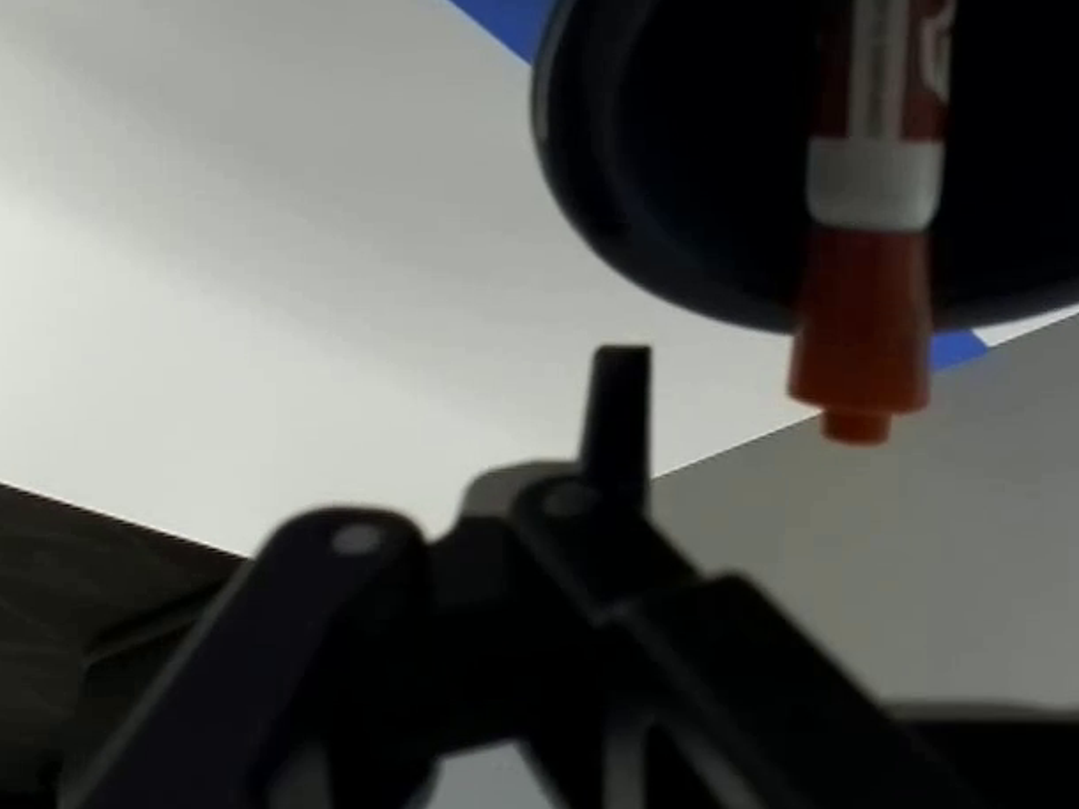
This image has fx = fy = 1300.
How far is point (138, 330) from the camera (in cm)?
32.0
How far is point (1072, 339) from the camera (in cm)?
110.5
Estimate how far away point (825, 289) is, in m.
0.160
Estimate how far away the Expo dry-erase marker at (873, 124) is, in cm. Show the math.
Physical size ≈ 1.6 cm
Opposite edges: (815, 120), (945, 129)
Apparent size = √((945 − 815)² + (129 − 120)²) = 130 px
Distance = focal length × physical size ÷ apparent size = 1300 × 1.6 ÷ 130 = 16.0 cm
